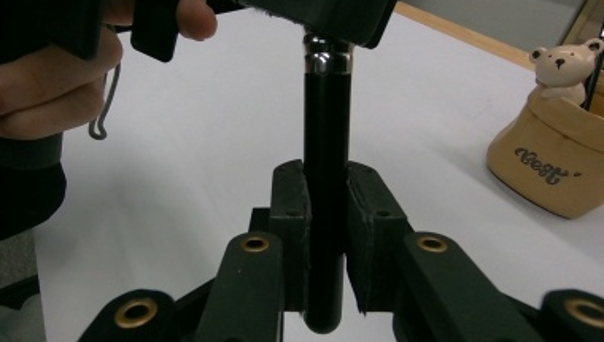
Find the depth of the black handle near (325, 137). Round it. -> approx. 8 cm
If I drew a straight line from point (425, 323) to the black handle near (325, 137), how long would it be? Round it. -> approx. 4 cm
Find the distance between point (372, 118) and the camera. Round it. -> approx. 32 cm
For this image, determine the depth of point (428, 139). Round it. -> approx. 30 cm
So how far away from us is point (425, 323) in this picture? Round it. -> approx. 6 cm
